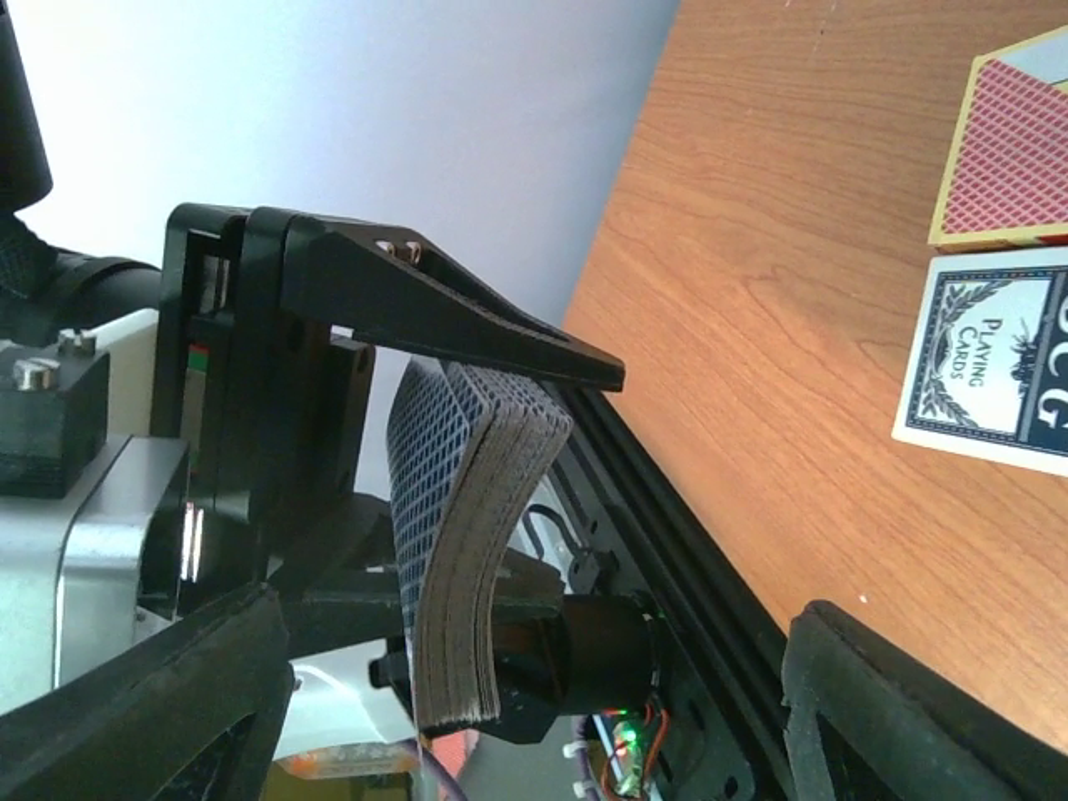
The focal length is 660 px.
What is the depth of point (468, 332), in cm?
14.0
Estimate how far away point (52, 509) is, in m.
0.089
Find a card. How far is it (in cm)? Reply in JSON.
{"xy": [985, 396], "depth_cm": 19.7}
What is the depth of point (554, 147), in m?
0.521
